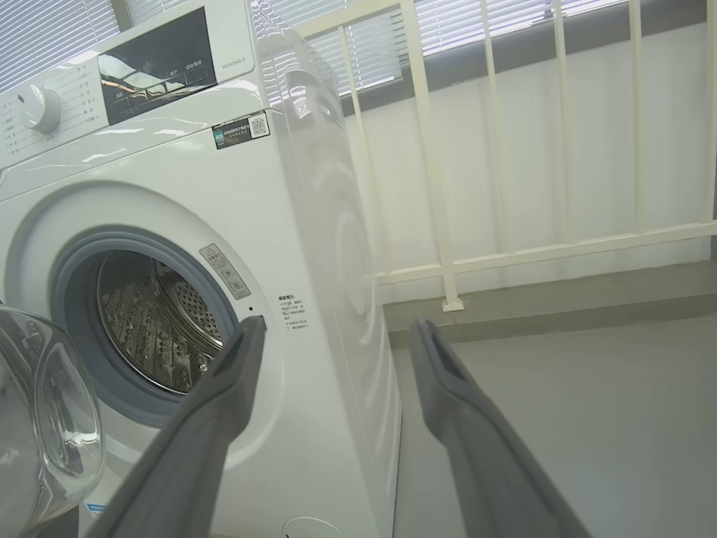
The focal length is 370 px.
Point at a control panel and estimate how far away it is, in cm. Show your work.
Position in the image: (155, 68)
Endpoints: (143, 33), (170, 103)
Span in pixels = sqrt((170 - 143)^2 + (103 - 33)^2) = 75 px
Physical span ≈ 7.9 cm
Depth = focal length * physical span / span in pixels = 370 * 7.9 / 75 = 39.0 cm
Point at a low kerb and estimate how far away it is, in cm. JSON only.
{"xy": [596, 291], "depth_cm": 118.0}
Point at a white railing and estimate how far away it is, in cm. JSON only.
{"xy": [430, 148], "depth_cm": 116.7}
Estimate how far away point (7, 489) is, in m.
0.362
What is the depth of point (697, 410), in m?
0.726
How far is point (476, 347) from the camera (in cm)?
118.3
